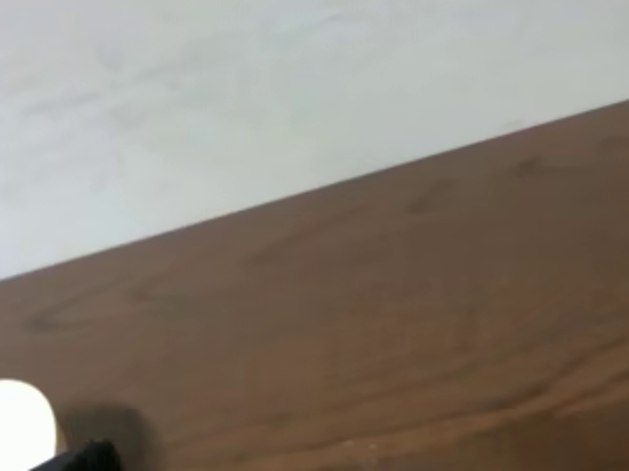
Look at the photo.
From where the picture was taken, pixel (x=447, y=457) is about 31.0 centimeters away.
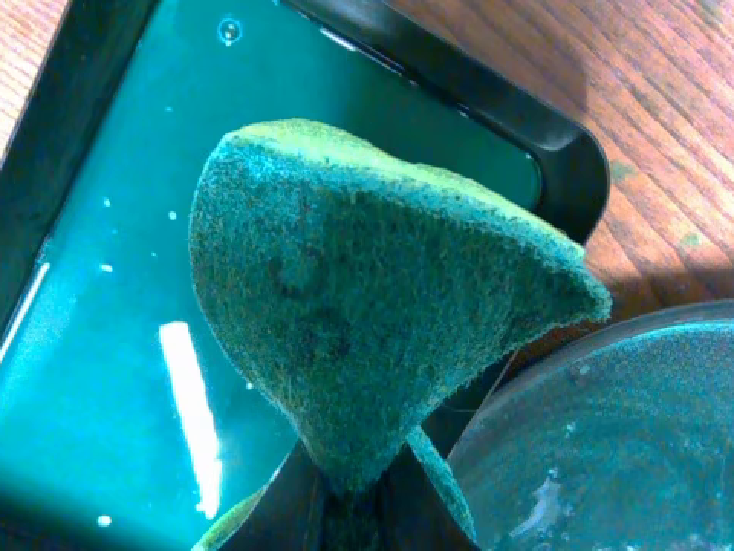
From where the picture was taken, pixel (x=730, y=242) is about 23.8 centimeters away.
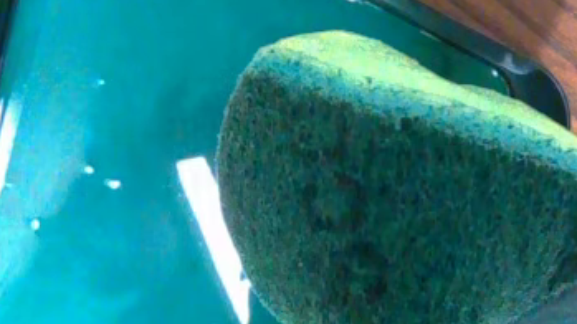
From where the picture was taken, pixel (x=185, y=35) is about 20.0 centimeters away.
